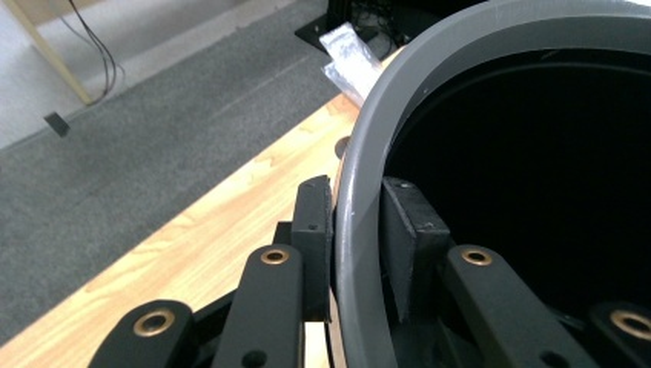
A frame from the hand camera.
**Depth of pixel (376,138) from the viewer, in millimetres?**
99mm

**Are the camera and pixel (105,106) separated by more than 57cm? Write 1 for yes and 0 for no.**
1

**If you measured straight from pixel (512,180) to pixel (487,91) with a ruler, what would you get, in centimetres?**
5.4cm

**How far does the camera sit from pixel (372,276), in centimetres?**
8.4cm

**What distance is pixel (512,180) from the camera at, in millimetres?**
186mm

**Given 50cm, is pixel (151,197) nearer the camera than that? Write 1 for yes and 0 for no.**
0

